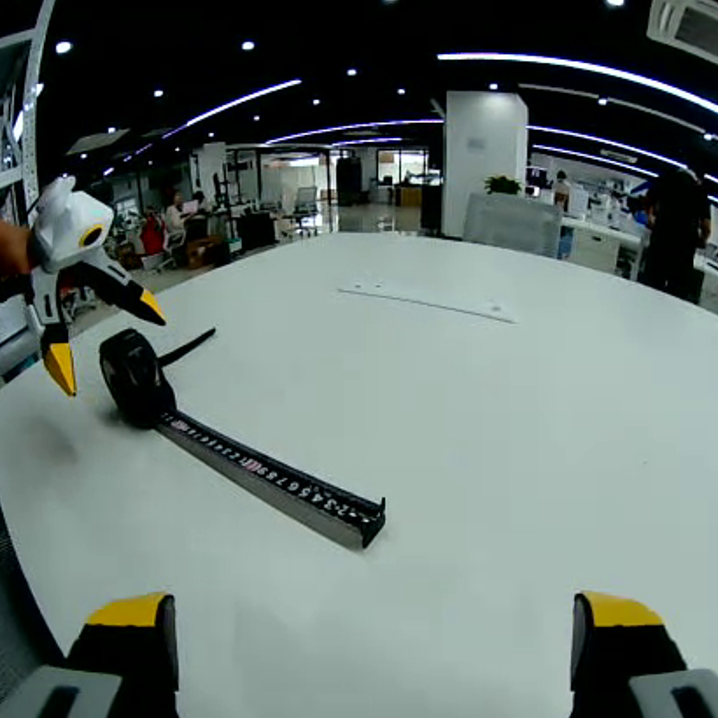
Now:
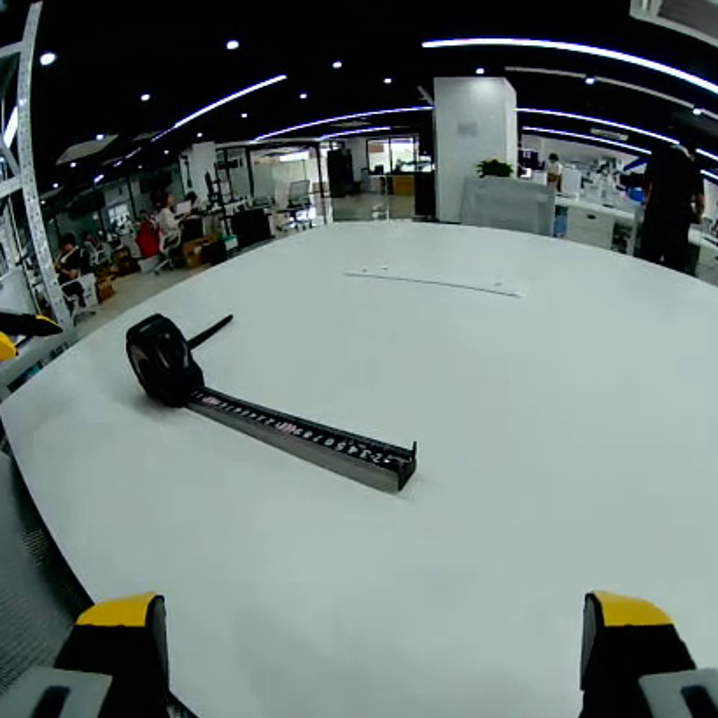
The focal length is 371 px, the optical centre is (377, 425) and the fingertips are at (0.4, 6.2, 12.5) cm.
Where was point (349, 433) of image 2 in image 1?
[315, 478]
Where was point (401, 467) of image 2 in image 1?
[366, 524]
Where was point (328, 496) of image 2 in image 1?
[292, 545]
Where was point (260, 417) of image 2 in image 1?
[225, 450]
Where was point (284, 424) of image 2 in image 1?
[249, 461]
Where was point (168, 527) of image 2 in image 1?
[125, 563]
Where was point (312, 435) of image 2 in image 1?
[277, 476]
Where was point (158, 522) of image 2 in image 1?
[116, 555]
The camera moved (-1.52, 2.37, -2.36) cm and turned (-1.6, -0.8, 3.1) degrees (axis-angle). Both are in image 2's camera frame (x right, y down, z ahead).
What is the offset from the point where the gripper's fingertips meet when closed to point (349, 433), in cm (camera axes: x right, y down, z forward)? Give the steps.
In image 1: (315, 478)
Lens distortion: small
Without the rotation = (315, 478) rotated by (1.6, 0.8, -3.1) degrees = (323, 470)
Parallax in y = 470 - 433 = 37 px
Pixels from centre = 470 - 425 = 45 px
Depth = (focal length * move down - pixels from centre * move ahead) / parallax = (371 * 2.37 - 45 * (-2.36)) / 37 = (879.27 - (-106.2)) / 37 = 985.47 / 37 = 26.6 cm
Right of the camera = (x - centre x) * depth / focal length = (349 - 377) * 26.6 / 371 = -2.0 cm
Down from the camera = (y - centre y) * depth / focal length = (433 - 425) * 26.6 / 371 = 0.6 cm
Offset = (right, down, depth) - fingertips = (-2.0, 0.6, 26.6) - (0.4, 6.2, 12.5) = (-2.4, -5.6, 14.1) cm
Between the fingers? no
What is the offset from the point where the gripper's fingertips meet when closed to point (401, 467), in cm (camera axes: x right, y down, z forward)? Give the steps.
In image 1: (366, 524)
Lens distortion: small
Without the rotation = (366, 524) rotated by (1.6, 0.8, -3.1) degrees = (376, 513)
Parallax in y = 513 - 467 = 46 px
Pixels from centre = 513 - 425 = 88 px
Depth = (focal length * move down - pixels from centre * move ahead) / parallax = (371 * 2.37 - 88 * (-2.36)) / 46 = (879.27 - (-207.68)) / 46 = 1086.95 / 46 = 23.6 cm
Right of the camera = (x - centre x) * depth / focal length = (401 - 377) * 23.6 / 371 = 1.5 cm
Down from the camera = (y - centre y) * depth / focal length = (467 - 425) * 23.6 / 371 = 2.7 cm
Offset = (right, down, depth) - fingertips = (1.5, 2.7, 23.6) - (0.4, 6.2, 12.5) = (1.1, -3.5, 11.1) cm
Between the fingers? no
